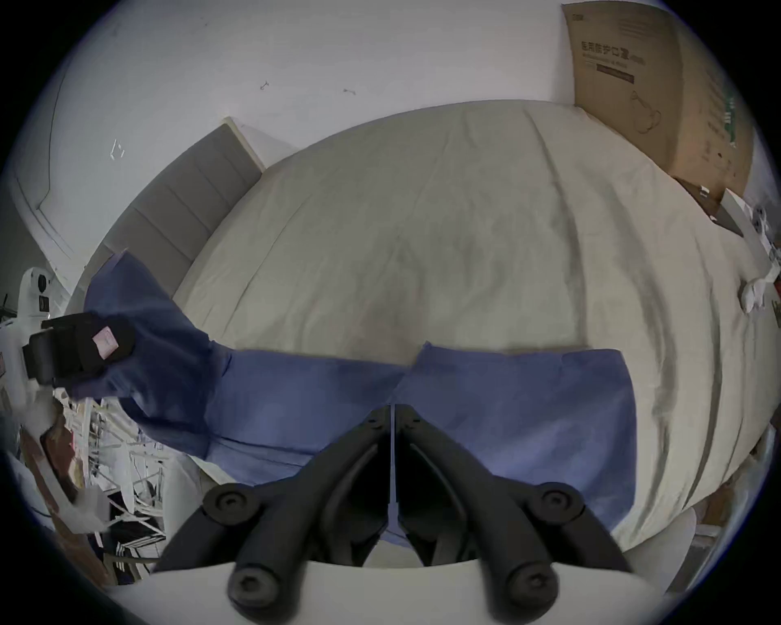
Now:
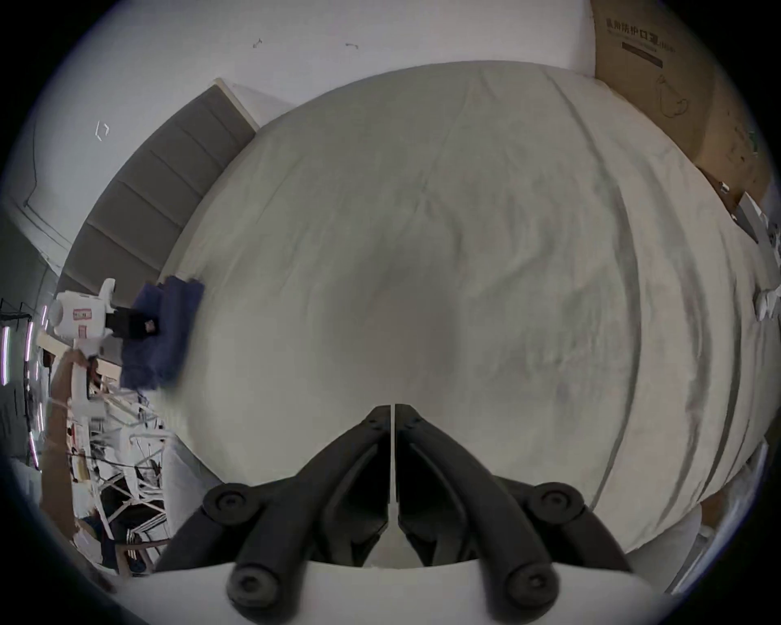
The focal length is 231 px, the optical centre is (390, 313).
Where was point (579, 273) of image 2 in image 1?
[527, 302]
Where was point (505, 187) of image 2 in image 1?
[467, 230]
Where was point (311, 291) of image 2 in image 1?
[305, 324]
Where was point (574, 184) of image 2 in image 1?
[532, 220]
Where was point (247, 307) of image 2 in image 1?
[251, 335]
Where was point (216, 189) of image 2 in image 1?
[224, 224]
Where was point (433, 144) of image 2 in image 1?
[411, 193]
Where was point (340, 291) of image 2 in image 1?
[327, 324]
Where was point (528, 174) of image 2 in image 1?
[490, 216]
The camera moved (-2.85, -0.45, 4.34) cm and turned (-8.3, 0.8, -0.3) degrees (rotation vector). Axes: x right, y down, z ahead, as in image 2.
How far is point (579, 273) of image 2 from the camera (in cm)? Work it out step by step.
Same point in image 1: (527, 302)
Lens distortion: too large to triangulate
Depth: about 14.4 cm
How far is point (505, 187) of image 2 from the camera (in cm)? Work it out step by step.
Same point in image 1: (467, 230)
Lens distortion: too large to triangulate
Depth: about 19.4 cm
